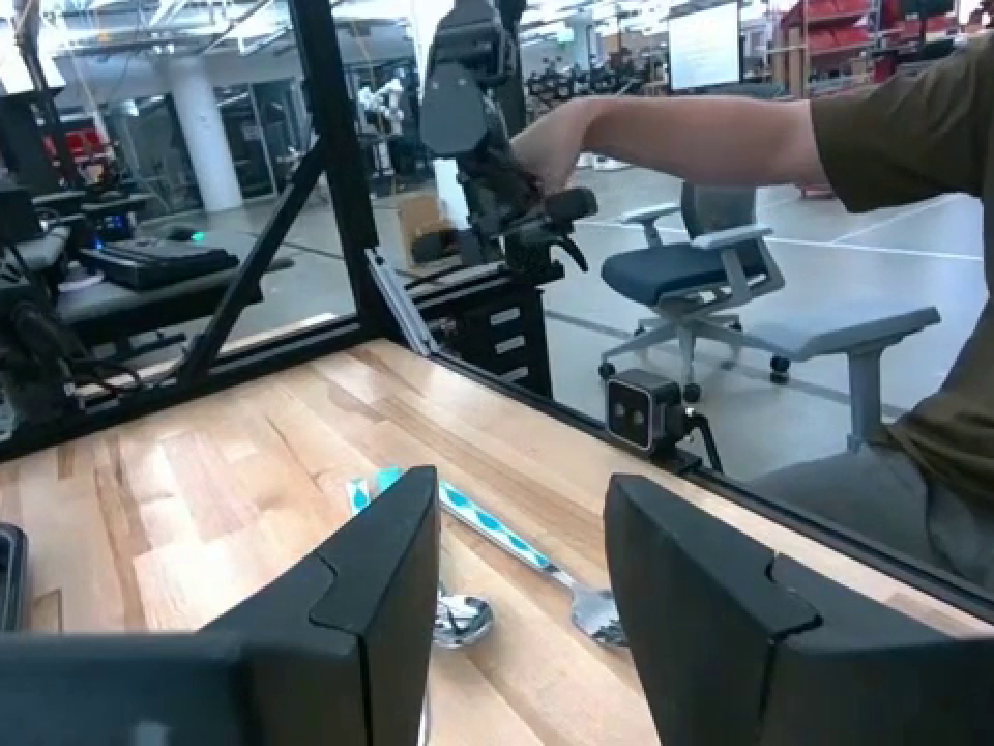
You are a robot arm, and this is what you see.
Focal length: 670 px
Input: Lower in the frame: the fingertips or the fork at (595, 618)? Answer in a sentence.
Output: In the frame, the fork at (595, 618) appears lower than the fingertips.
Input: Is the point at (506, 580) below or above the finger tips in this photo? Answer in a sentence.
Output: In the photo, the point at (506, 580) is below the finger tips.
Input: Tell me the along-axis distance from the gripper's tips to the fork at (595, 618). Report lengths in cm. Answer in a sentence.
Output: Looking down the gripper's axis, the fingertips are behind the fork at (595, 618) by 17.1 cm.
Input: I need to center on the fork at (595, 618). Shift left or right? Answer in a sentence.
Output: To bring the tool in line with the fork at (595, 618), nudge it right.
